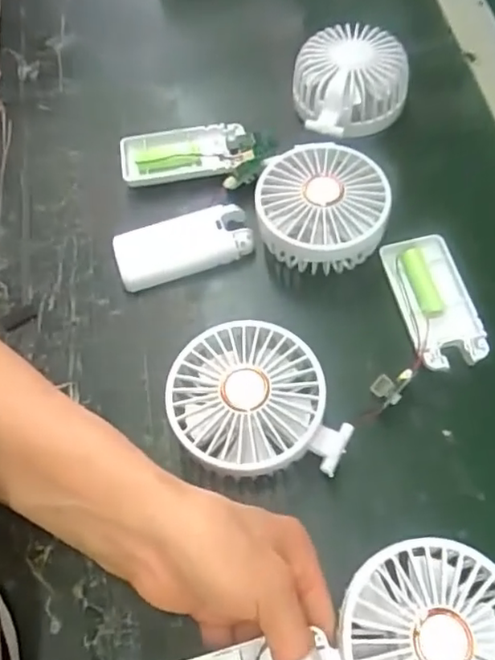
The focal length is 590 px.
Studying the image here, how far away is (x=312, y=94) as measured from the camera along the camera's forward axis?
1.475 ft

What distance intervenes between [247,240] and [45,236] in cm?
15.1

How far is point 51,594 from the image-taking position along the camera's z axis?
0.32m

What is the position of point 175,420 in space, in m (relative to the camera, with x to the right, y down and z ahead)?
(-0.039, 0.049, 0.320)

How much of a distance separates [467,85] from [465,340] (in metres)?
0.24

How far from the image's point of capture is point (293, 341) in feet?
1.10

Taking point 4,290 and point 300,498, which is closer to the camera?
point 300,498

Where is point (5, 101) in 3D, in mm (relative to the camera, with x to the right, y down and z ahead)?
(-203, -192, 508)

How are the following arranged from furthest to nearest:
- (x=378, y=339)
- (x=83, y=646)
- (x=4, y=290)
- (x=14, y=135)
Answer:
(x=14, y=135) → (x=4, y=290) → (x=378, y=339) → (x=83, y=646)

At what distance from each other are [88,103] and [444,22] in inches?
12.52

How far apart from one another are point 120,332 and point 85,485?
0.14m

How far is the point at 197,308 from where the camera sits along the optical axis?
400 mm

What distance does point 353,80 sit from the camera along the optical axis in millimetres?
434

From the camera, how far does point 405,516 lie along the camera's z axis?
0.33 m

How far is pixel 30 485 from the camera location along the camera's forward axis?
0.28 metres

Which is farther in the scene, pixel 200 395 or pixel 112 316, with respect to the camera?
pixel 112 316

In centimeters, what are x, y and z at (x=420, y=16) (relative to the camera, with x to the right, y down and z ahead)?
(15.6, -28.2, 53.1)

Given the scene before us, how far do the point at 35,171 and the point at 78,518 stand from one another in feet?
0.99

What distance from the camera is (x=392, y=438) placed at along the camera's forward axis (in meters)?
0.35

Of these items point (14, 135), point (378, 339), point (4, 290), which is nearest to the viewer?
point (378, 339)

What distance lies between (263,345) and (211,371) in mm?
34

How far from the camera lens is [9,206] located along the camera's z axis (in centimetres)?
45.5

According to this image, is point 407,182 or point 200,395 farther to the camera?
point 407,182
